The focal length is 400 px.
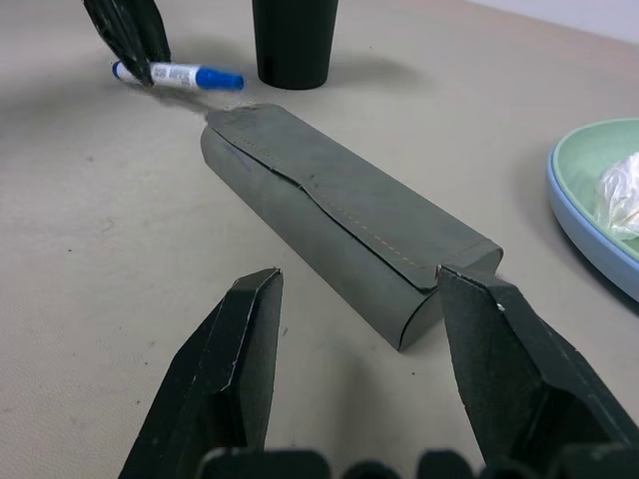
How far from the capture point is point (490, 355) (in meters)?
0.073

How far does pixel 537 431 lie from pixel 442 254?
5.2cm

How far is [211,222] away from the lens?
6.41 inches

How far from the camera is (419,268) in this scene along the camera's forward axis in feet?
0.332

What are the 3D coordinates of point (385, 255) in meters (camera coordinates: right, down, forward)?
(0.019, 0.004, 0.111)

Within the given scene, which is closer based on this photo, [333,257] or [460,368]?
[460,368]

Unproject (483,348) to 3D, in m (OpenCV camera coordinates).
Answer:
(0.032, 0.020, 0.076)

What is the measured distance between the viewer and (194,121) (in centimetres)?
21.6

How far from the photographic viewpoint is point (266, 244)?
15.5cm

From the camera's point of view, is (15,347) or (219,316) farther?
(15,347)

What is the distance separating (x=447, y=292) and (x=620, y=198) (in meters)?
0.100

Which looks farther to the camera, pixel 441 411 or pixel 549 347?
pixel 441 411

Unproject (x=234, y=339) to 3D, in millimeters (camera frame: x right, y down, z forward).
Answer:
(-14, 17, 67)

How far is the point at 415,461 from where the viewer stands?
0.266 feet

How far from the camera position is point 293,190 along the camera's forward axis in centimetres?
14.5

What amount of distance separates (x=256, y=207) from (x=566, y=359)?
125 mm

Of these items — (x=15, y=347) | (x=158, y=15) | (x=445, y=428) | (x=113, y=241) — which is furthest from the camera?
(x=158, y=15)

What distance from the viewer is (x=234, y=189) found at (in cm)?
17.7

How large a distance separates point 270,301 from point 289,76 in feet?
0.662

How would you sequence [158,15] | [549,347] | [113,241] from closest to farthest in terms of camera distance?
[549,347] → [113,241] → [158,15]

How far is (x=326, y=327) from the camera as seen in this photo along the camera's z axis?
12.7 cm

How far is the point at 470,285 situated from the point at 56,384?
108mm

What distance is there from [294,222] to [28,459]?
9.8 cm
